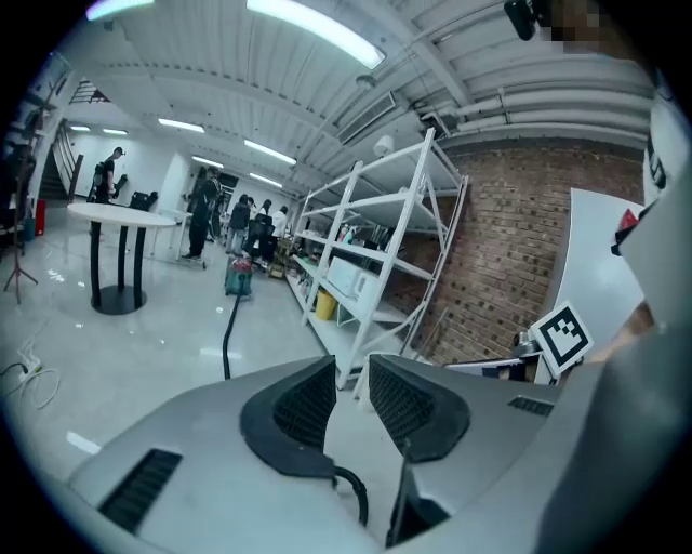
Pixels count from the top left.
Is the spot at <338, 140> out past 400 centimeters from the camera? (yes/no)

no

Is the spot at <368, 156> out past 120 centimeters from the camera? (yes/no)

yes

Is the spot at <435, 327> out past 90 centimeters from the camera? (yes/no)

yes

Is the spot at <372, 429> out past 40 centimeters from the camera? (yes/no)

yes

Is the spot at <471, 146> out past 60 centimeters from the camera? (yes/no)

yes

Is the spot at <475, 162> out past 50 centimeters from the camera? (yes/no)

yes

